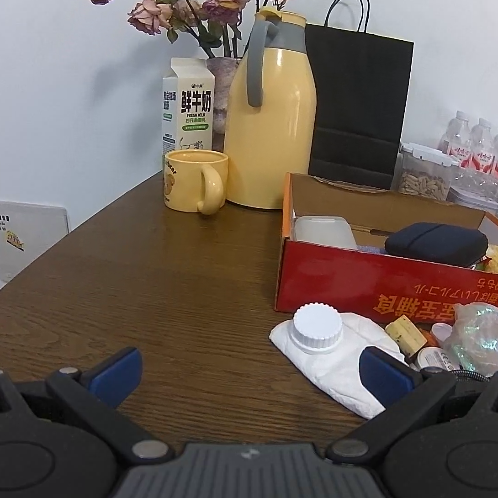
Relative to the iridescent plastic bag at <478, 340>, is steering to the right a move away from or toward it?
toward

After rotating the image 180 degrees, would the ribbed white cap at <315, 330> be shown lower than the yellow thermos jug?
no

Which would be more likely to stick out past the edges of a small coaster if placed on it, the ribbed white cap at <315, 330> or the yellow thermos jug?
the yellow thermos jug

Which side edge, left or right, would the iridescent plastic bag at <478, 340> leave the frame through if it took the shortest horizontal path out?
right

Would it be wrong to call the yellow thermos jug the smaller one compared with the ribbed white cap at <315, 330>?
yes

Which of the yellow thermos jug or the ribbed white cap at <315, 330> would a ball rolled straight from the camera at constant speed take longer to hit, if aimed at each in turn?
the yellow thermos jug

